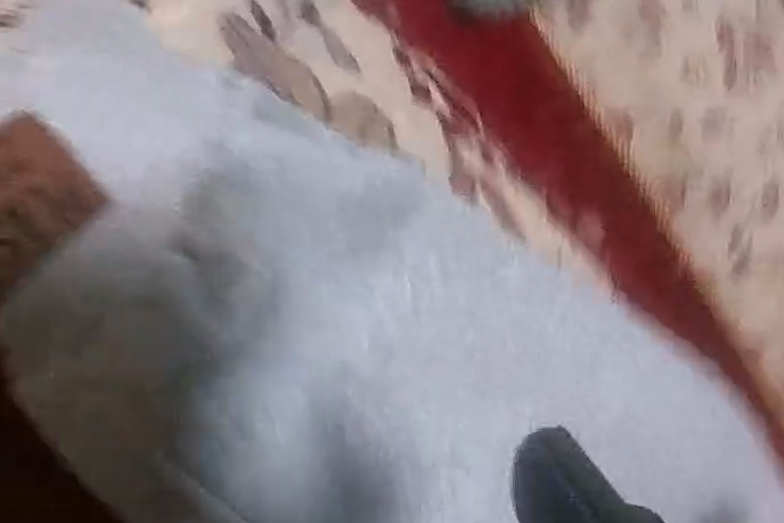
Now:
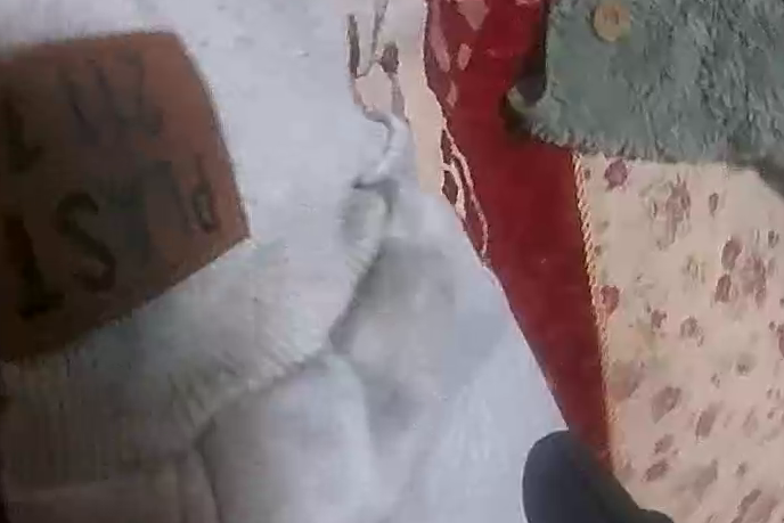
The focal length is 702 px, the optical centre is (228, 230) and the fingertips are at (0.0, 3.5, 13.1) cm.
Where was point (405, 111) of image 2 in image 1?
[345, 46]
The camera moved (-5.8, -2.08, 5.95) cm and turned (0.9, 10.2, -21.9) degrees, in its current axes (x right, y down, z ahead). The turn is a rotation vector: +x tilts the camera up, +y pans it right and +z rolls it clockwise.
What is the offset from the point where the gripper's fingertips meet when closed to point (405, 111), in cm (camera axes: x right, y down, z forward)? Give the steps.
In image 1: (345, 46)
Lens distortion: small
With the camera's turn undone = (345, 46) rotated by (-0.9, -10.2, 21.9) degrees = (278, 93)
Shift in x = 278 − 405 = -127 px
Pixels from centre = 278 − 228 = 50 px
Depth = (focal length × move right − pixels from centre × move ahead) / shift = (702 × (-5.8) − 50 × 5.95) / (-127) = (-4071.6 − 297.5) / (-127) = -4369.1 / (-127) = 34.4 cm
Right of the camera ≈ 9.0 cm
Down from the camera ≈ -6.1 cm
Offset = (right, down, depth) − fingertips = (9.0, -6.1, 34.4) − (0.0, 3.5, 13.1) = (9.0, -9.6, 21.3) cm
If I closed now, would that point be between the fingertips? no
